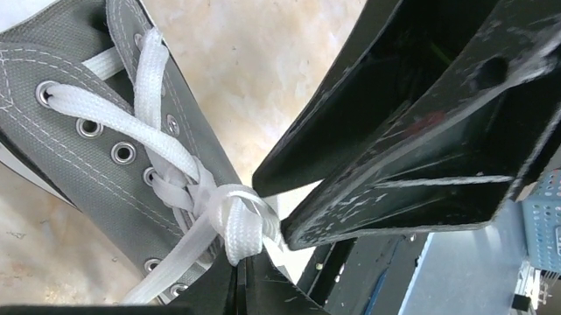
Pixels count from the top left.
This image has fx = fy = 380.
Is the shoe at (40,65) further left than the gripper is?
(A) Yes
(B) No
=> A
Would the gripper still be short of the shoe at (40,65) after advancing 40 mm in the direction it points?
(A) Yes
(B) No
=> B
